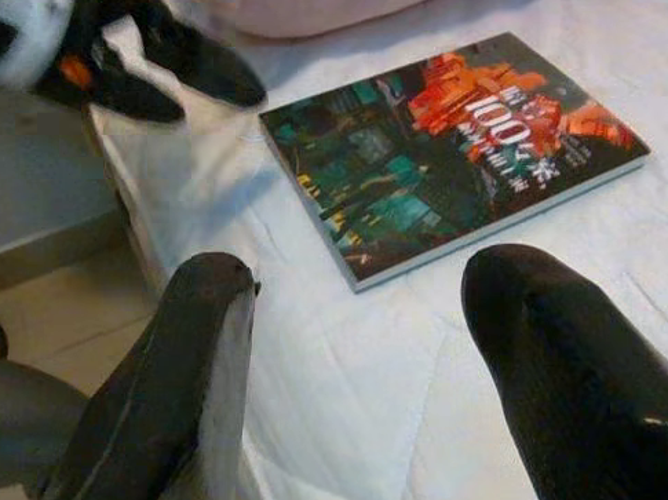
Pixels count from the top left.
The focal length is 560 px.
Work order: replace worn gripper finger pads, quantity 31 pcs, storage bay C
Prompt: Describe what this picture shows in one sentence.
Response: A paperback with a dark green and orange cover lies on a white quilted surface, with two dark gripper fingers in the foreground and another dark gripper-like object at the upper left.

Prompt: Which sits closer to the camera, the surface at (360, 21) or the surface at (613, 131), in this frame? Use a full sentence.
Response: Between the surface at (360, 21) and the surface at (613, 131), the lens is nearest to the surface at (613, 131).

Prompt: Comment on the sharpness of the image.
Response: The image is somewhat soft and grainy, with blur at the upper left.

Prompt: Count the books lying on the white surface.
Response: One book

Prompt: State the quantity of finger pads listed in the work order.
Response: 31 pcs

